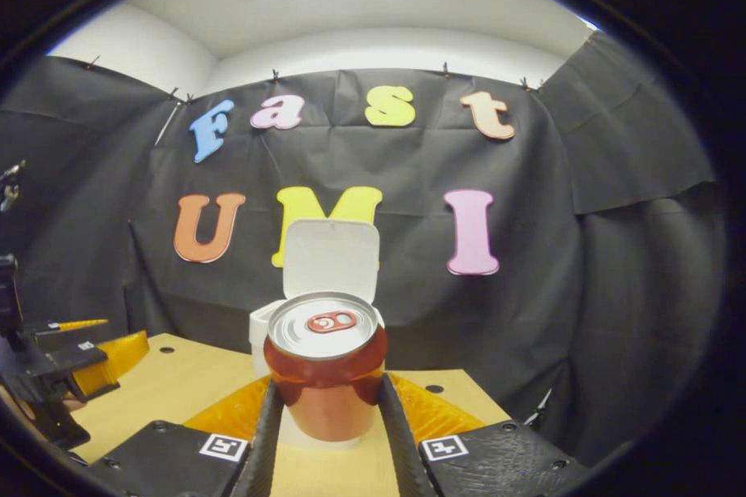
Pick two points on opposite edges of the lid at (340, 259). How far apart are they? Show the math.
Physical span ≈ 19.0 cm
Edge pixels: (285, 257), (378, 262)
Apparent span = √((378 - 285)² + (262 - 257)²) = 93 px
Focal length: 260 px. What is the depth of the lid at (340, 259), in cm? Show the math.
Depth = focal length × physical span / apparent span = 260 × 19.0 / 93 = 53.1 cm
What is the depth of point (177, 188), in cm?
93.0
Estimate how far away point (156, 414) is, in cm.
37.0
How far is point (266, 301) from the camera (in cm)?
84.0
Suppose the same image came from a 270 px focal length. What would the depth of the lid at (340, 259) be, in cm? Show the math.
Depth = focal length × physical span / apparent span = 270 × 19.0 / 93 = 55.2 cm
